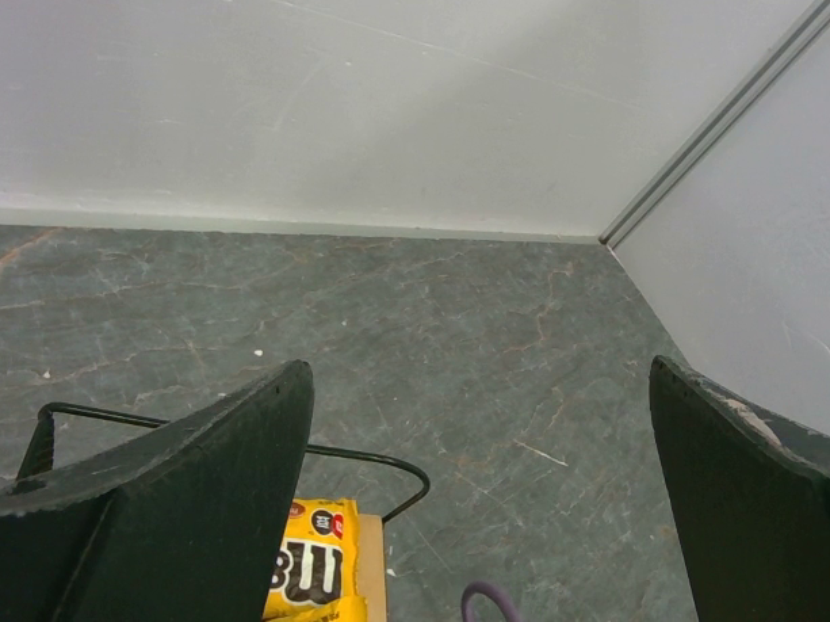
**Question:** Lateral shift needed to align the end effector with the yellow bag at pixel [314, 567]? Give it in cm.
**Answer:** 8 cm to the left.

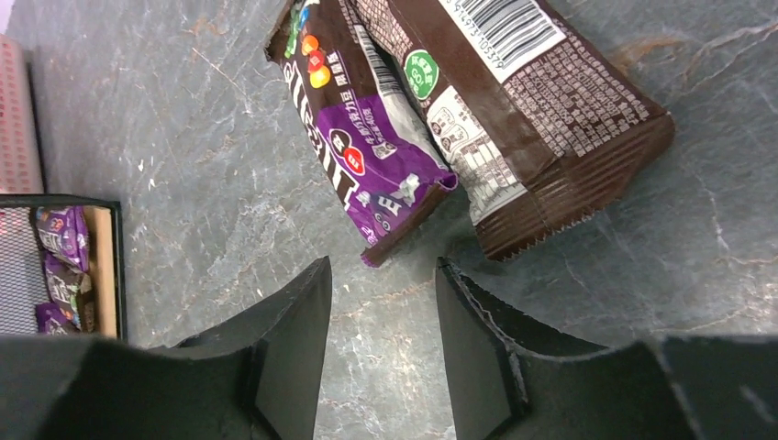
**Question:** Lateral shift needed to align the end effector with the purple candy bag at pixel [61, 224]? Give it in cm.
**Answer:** 30 cm to the left.

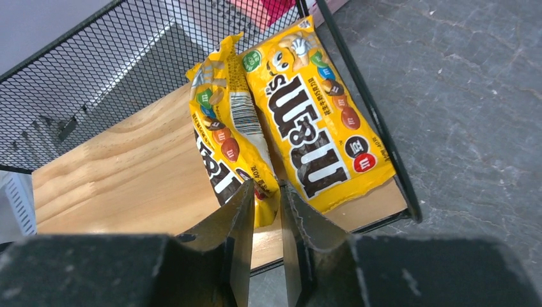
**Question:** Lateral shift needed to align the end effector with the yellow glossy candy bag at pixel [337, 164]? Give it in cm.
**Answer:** 4 cm to the right.

